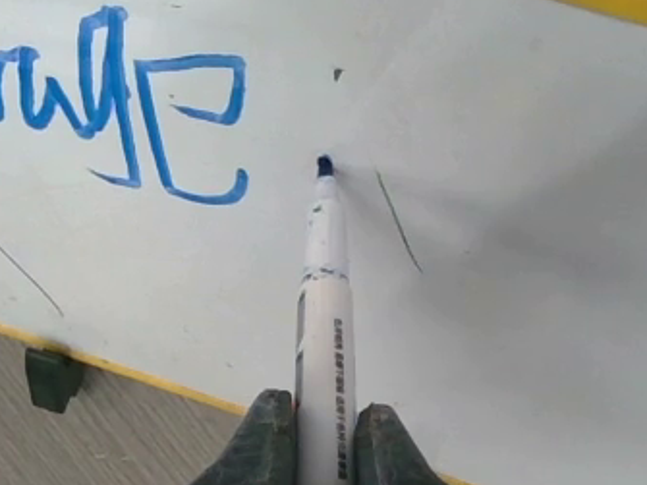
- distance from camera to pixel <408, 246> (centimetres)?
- 19.1 cm.
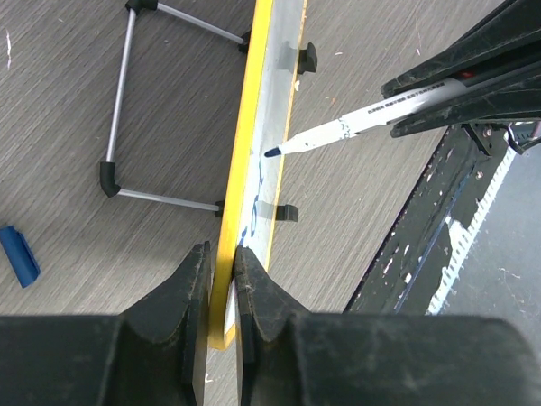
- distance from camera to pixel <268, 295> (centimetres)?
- 9.4 cm.
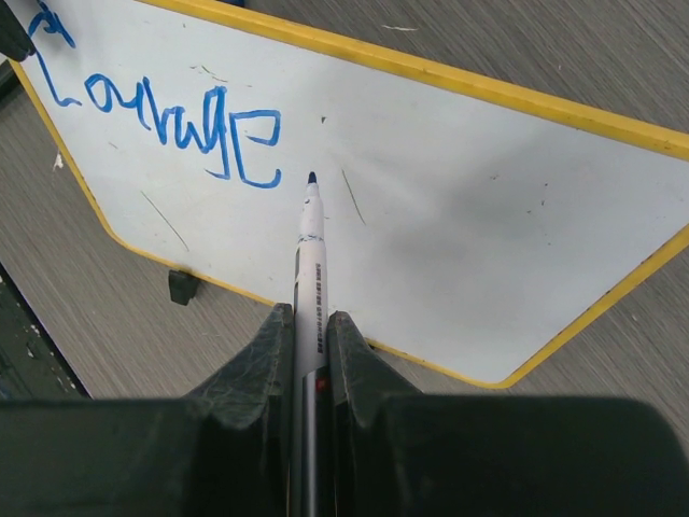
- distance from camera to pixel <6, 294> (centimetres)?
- 38.5 cm.
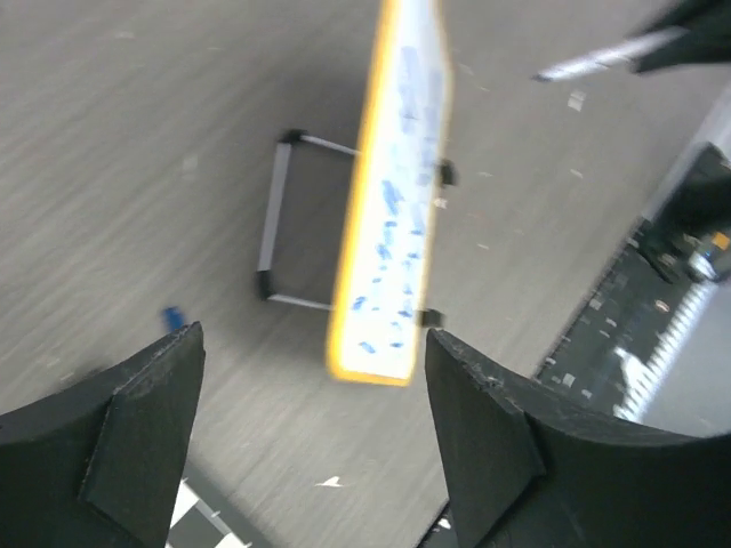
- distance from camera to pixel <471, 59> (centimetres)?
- 53.9 cm.
